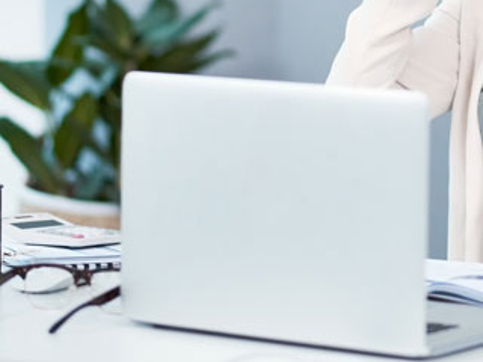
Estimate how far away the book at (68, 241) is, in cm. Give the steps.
Opposite edges: (2, 241), (121, 240)
Real span: about 14.4 cm
Span in the image = sqrt((121 - 2)^2 + (241 - 240)^2) = 119 px
Focal length: about 2780 px
Distance = focal length * real span / span in the image = 2780 * 14.4 / 119 = 336.4 cm
